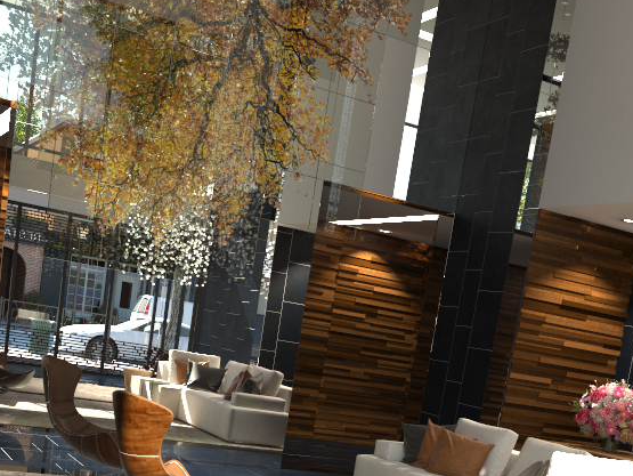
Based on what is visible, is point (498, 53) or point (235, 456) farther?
point (498, 53)

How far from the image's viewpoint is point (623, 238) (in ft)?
31.9

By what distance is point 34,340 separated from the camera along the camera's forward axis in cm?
864

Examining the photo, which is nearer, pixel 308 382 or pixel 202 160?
pixel 202 160

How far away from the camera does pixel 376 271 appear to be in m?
13.5

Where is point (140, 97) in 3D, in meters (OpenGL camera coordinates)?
(-1.34, 1.02, -8.18)

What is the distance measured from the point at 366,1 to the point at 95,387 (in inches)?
158

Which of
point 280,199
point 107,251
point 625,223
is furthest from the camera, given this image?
point 625,223

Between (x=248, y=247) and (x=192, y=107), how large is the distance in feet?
3.75

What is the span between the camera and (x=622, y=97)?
862 centimetres

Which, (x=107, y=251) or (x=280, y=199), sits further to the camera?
(x=280, y=199)

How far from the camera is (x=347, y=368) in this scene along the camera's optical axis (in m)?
13.2

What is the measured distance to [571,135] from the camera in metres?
9.09

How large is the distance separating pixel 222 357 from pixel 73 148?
2435 millimetres

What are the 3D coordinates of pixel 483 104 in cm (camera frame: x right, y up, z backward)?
(167, 127, -1047)

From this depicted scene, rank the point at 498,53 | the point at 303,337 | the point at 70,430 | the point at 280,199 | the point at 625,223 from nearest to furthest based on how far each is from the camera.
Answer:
the point at 70,430, the point at 280,199, the point at 625,223, the point at 498,53, the point at 303,337

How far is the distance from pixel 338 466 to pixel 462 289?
7.60ft

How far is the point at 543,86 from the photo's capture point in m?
9.63

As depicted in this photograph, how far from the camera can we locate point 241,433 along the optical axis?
9435mm

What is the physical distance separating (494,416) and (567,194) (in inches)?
81.6

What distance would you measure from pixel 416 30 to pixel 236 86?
1.76 meters

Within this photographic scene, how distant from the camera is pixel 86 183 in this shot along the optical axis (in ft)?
29.2

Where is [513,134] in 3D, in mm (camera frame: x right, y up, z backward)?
(1877, 944, -9888)
